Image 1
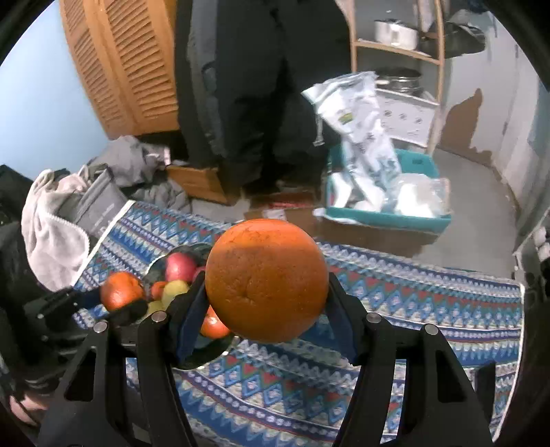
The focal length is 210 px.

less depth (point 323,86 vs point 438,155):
point 323,86
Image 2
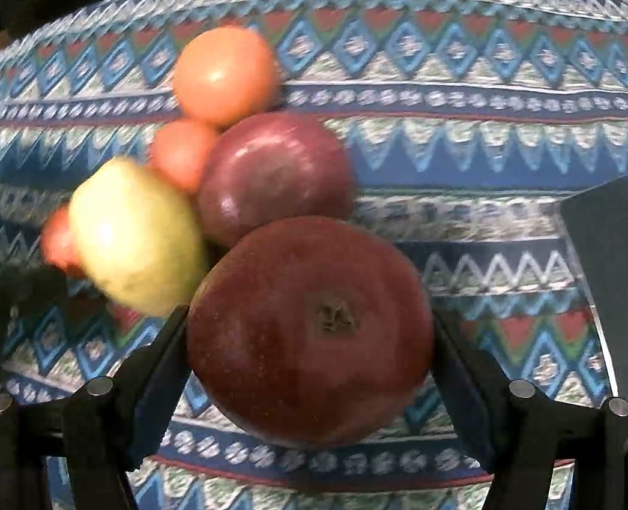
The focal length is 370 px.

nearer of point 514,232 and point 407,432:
point 407,432
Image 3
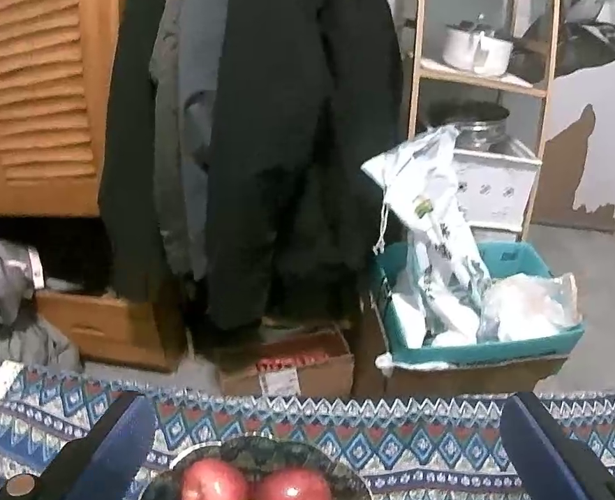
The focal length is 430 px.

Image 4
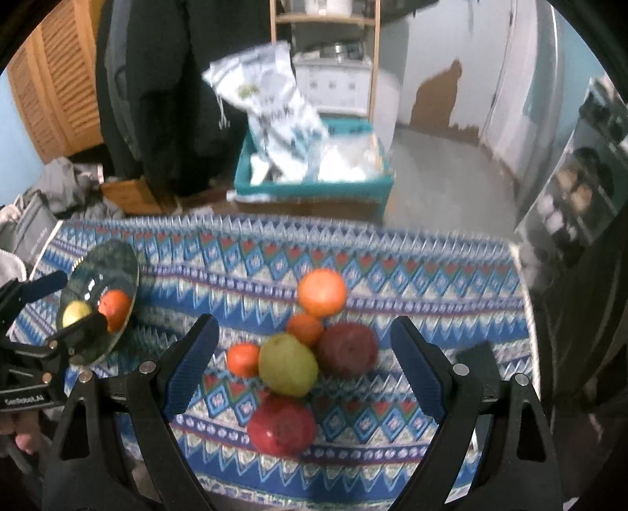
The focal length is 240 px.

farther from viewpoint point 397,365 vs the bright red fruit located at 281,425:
point 397,365
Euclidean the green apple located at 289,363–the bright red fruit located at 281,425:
6.3 cm
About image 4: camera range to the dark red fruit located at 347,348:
23.9 cm
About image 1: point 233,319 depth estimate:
8.5 cm
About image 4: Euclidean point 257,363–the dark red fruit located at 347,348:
10.2 cm
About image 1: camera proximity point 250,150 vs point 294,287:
point 294,287
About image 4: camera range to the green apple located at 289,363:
22.1 cm
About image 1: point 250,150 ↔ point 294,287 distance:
53.0 cm
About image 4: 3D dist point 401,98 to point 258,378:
160.9 cm
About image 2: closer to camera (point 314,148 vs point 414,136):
point 314,148
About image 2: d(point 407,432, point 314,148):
13.7 cm
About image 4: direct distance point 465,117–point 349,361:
174.4 cm
